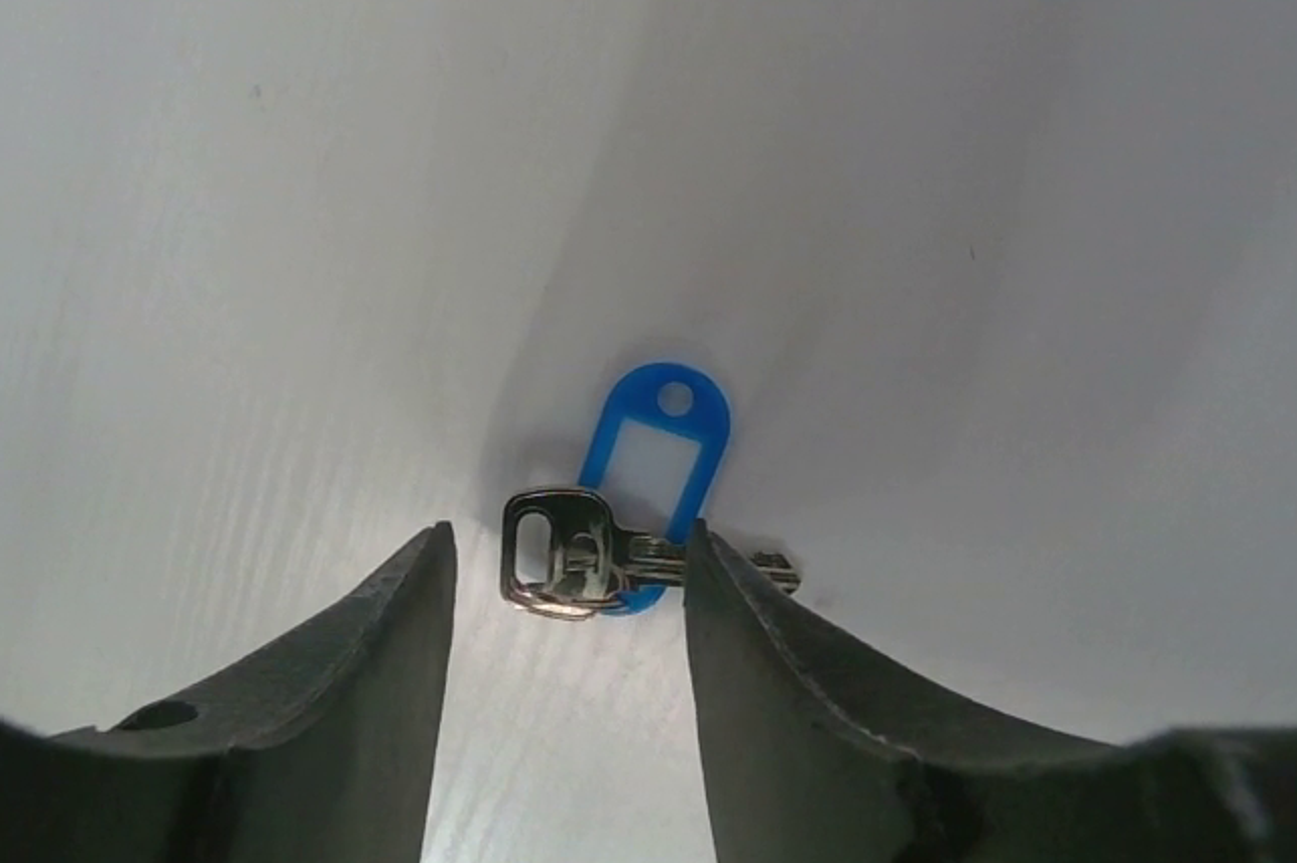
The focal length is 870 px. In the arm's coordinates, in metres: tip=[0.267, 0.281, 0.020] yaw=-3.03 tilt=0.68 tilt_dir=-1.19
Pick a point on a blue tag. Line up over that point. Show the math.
Blue tag: pixel (660, 384)
Going straight down, the gripper lands at: (577, 534)
Error right in the picture ≈ 0.014 m
Error up in the picture ≈ 0.027 m
Picture right, in the arm's axes = (cos(yaw), sin(yaw)) = (cos(-3.03), sin(-3.03)) = (-0.994, -0.111)
Picture up, in the arm's axes = (-sin(yaw), cos(yaw)) = (0.111, -0.994)
Move = error right × picture right + error up × picture up = 0.014 × (-0.994, -0.111) + 0.027 × (0.111, -0.994) = (-0.011, -0.028) m
Goal = tip + move = (0.267, 0.281) + (-0.011, -0.028) = (0.256, 0.253) m
Length of the move = √((-0.011)² + (-0.028)²) = 0.030 m
Lined up before moving (within 0.02 m)? 0.030 ≥ 0.02, so no
